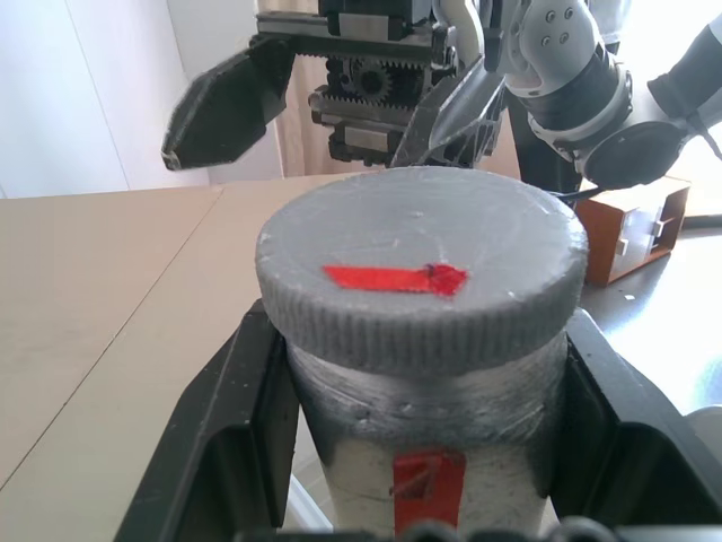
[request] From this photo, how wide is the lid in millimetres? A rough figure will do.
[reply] approximately 44 mm
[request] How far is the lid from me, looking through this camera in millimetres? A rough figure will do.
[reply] approximately 59 mm
